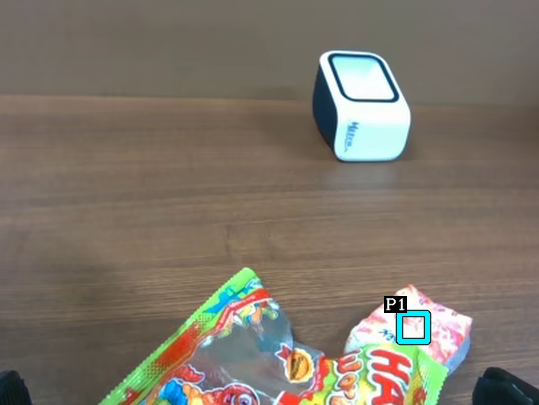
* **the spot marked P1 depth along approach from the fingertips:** 15.3 cm
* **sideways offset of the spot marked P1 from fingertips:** right: 10.2 cm
